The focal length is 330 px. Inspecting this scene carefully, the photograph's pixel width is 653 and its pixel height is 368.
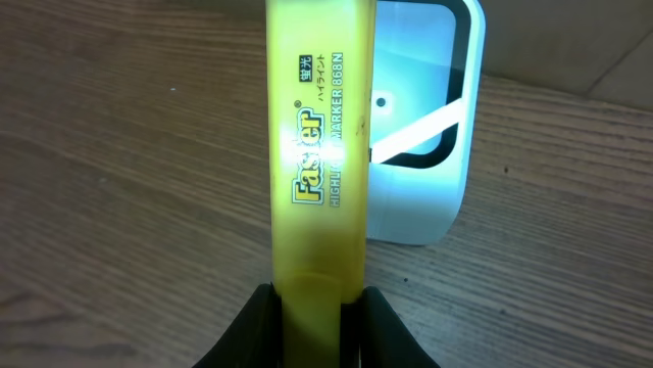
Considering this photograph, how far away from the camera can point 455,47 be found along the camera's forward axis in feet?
0.492

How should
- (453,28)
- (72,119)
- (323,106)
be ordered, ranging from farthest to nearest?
(72,119), (453,28), (323,106)

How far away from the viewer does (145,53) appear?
280 mm

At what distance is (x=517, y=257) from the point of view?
19.3 cm

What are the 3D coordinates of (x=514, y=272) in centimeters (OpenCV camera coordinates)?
(11.1, 5.2, 19.0)

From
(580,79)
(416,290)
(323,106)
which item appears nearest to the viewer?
(323,106)

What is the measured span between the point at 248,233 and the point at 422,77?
0.455 ft

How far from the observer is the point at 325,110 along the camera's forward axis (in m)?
0.075

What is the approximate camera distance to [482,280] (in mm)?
190

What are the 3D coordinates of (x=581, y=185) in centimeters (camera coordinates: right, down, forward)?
(16.2, 0.2, 20.6)

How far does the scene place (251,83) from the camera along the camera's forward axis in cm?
25.8

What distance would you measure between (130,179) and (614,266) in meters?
0.312

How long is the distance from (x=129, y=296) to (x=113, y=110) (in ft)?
0.480

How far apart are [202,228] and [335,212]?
0.164 meters

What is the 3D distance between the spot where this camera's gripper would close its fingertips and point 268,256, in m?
0.118

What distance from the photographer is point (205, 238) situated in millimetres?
214

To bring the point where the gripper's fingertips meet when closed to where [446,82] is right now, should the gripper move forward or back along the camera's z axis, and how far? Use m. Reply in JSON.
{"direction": "forward", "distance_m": 0.057}

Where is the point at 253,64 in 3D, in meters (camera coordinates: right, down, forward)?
(-0.056, -0.094, 0.265)

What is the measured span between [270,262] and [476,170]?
0.476 ft

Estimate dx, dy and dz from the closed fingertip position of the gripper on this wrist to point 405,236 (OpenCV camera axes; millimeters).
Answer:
(45, -5, 87)

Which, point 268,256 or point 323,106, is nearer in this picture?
point 323,106

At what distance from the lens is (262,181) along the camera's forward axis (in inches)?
8.89

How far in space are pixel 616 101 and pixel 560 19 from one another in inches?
3.15

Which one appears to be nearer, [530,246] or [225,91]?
[530,246]

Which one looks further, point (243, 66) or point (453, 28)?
point (243, 66)

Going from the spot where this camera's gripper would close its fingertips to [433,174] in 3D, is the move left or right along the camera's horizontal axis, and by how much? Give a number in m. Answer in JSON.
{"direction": "right", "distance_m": 0.050}

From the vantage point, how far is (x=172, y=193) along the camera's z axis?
0.750 ft
